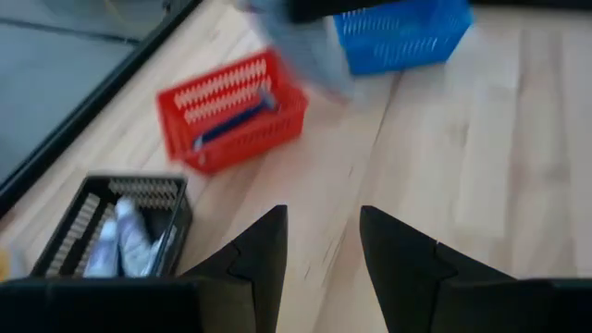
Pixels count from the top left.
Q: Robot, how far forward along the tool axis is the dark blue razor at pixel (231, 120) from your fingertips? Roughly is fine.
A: approx. 27 cm
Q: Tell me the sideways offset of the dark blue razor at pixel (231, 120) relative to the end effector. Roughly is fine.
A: 9 cm left
